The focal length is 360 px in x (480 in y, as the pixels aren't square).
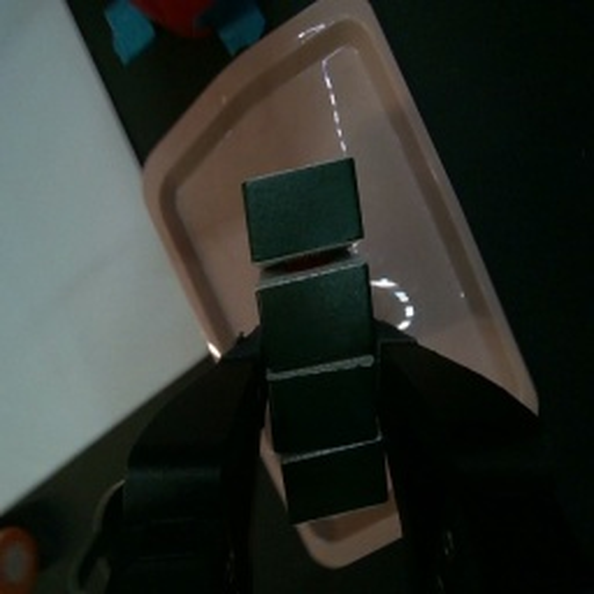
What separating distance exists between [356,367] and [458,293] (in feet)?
0.49

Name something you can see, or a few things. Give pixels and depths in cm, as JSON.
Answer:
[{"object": "sushi roll", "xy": [305, 214], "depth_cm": 10.4}, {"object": "pink plate", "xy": [442, 256], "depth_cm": 22.5}]

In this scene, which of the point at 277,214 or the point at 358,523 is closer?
the point at 277,214

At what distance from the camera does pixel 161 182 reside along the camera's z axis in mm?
237

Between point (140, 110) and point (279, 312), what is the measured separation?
20.1 centimetres

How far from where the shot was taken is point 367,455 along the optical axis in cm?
10.5

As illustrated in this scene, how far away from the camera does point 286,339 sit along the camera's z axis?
0.338 ft

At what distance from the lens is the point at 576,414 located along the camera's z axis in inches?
8.70

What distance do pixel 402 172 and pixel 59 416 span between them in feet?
0.89

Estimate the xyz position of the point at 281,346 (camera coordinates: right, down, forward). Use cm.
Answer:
(-0.5, 1.0, 10.3)

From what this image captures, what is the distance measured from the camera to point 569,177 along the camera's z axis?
0.703 feet

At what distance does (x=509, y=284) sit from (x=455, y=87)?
0.10 m

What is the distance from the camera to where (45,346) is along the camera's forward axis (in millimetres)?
261

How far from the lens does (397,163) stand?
225mm

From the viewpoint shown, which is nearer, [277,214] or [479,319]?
[277,214]

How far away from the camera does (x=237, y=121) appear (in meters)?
0.23

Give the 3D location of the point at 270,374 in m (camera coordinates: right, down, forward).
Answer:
(-0.008, 0.016, 0.103)
